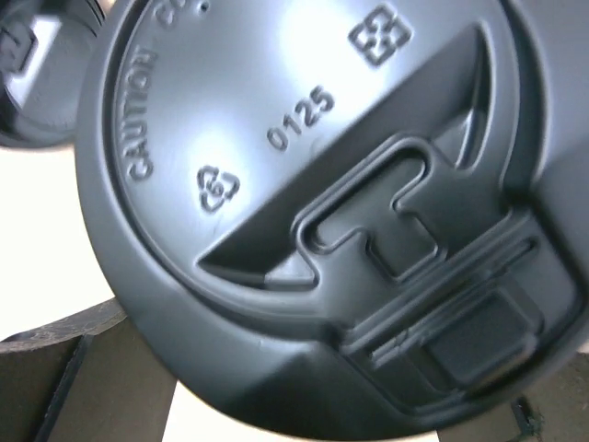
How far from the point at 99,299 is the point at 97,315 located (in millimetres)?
125

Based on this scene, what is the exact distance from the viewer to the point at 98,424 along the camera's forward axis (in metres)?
0.08

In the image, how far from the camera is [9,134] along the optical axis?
0.605 ft

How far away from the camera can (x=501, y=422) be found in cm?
7.6

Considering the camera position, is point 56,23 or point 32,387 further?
point 56,23

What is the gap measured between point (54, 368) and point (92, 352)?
1.1cm

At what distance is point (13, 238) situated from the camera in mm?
208

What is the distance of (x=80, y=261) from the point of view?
0.20 meters

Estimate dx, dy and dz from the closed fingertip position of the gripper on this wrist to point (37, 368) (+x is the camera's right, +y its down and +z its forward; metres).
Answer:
(-0.043, 0.006, -0.090)

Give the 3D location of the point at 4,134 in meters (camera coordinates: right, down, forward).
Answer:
(-0.153, -0.047, 0.183)

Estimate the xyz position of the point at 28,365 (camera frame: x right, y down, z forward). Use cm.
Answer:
(-4.4, 2.2, 5.8)

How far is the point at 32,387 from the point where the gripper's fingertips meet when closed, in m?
0.10

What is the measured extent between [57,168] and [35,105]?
0.03 metres

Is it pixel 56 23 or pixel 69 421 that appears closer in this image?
pixel 69 421

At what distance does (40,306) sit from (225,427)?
0.13m

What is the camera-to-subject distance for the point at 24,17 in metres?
0.18

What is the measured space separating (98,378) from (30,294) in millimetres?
172

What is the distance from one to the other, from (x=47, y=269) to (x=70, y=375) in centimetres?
16.9

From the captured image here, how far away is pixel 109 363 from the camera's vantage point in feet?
0.27

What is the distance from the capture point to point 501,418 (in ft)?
0.25

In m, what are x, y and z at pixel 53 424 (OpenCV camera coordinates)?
(-0.046, 0.037, 0.066)

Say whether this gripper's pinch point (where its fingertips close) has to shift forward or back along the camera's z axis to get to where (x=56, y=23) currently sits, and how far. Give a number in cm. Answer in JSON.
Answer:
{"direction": "forward", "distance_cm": 3.2}

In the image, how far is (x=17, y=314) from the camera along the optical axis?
0.21 meters
